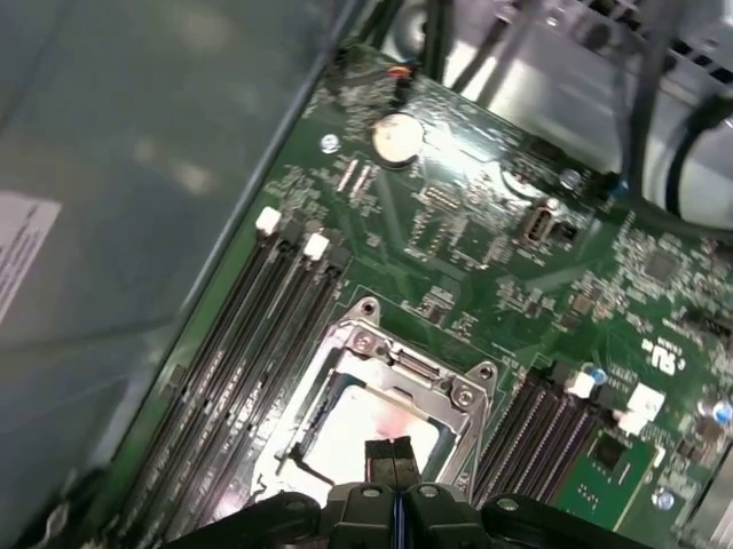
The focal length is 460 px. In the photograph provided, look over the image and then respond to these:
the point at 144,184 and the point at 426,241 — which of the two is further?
the point at 426,241

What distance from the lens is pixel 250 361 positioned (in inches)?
7.32

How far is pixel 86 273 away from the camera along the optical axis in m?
0.104

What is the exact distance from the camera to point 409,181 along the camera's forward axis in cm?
18.8

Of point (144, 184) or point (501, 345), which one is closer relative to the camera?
point (144, 184)

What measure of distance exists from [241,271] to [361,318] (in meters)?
0.052

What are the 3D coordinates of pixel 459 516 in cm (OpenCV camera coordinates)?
(2.1, 5.2, 9.8)

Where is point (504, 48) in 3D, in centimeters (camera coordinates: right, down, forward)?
(6.3, -10.4, 20.3)

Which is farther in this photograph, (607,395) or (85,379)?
(607,395)

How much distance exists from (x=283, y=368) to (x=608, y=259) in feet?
0.469

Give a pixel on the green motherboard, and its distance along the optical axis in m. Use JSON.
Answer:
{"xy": [491, 263], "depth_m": 0.189}

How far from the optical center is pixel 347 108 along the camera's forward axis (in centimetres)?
18.7

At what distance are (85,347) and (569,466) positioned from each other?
0.180 metres

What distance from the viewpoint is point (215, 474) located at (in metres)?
0.187

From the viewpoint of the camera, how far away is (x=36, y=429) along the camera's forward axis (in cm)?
12.1

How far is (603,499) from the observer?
0.543ft

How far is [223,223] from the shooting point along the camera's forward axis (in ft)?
0.577
